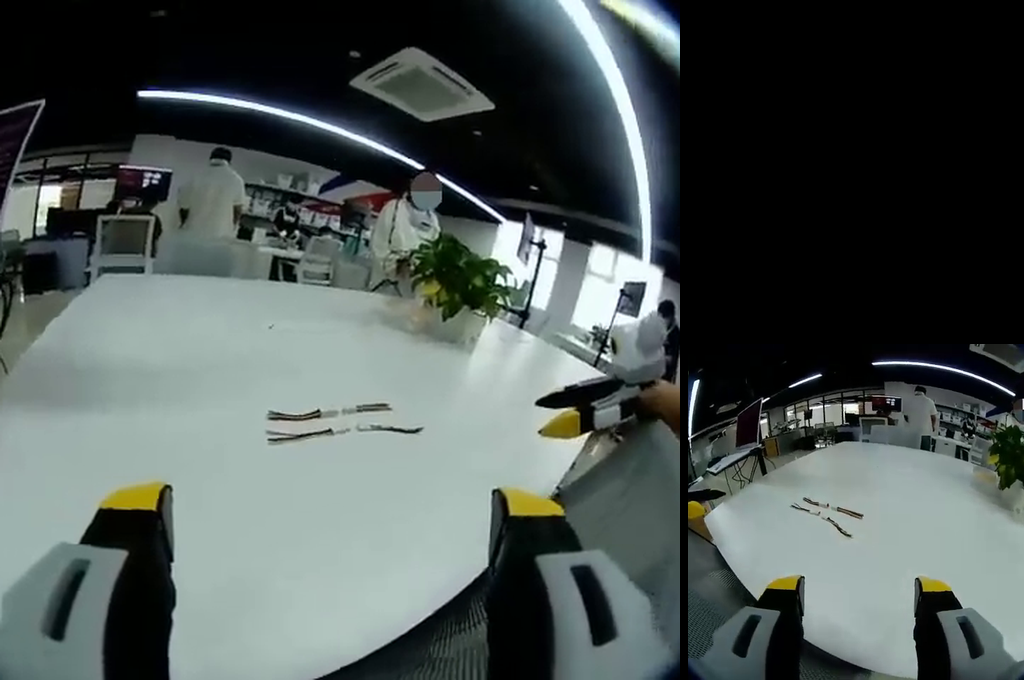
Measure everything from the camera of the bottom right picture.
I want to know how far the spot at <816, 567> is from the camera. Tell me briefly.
About 22.5 cm.
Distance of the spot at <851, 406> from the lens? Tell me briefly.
It's roughly 477.5 cm from the lens.
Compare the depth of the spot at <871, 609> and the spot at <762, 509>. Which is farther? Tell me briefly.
The spot at <762, 509>.
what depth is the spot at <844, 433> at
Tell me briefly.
The depth is 427.8 cm.
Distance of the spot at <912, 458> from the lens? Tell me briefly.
Roughly 74.0 cm.
